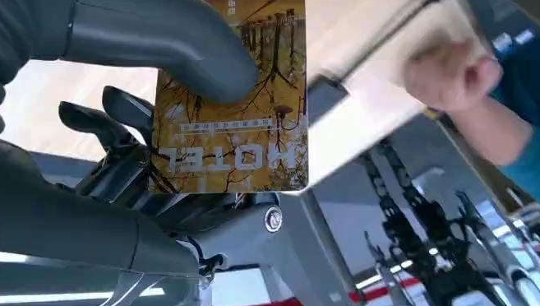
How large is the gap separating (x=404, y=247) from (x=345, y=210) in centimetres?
134.5

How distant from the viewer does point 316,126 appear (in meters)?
0.48

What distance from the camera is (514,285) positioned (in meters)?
1.88

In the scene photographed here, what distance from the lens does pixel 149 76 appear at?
0.971 ft

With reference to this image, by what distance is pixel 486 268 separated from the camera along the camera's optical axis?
6.594 ft

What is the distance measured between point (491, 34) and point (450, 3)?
0.09 meters

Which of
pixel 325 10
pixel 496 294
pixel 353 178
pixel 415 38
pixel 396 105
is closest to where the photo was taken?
pixel 325 10

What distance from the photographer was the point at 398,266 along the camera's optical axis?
2047mm

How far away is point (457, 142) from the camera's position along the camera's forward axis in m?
2.63

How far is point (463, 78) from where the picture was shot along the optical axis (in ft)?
1.28

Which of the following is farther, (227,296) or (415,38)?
(227,296)

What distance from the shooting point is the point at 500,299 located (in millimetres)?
1816

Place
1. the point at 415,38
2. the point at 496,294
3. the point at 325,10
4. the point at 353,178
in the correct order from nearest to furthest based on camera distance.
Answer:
the point at 325,10 < the point at 415,38 < the point at 496,294 < the point at 353,178

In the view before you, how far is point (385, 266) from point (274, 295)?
6.240 ft

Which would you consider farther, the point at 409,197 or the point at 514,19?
the point at 409,197

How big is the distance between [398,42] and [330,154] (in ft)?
0.69

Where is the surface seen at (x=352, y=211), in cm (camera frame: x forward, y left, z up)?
(348.7, -78.2, -56.2)

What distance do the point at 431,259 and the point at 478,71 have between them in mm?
1845

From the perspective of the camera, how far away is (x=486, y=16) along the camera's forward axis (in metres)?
0.39

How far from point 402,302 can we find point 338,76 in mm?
1868

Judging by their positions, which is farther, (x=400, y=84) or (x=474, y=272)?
(x=474, y=272)

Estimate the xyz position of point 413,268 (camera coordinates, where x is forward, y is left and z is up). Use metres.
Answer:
(1.994, -0.778, -0.627)

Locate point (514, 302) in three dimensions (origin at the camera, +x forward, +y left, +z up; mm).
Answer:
(1904, -1247, -761)
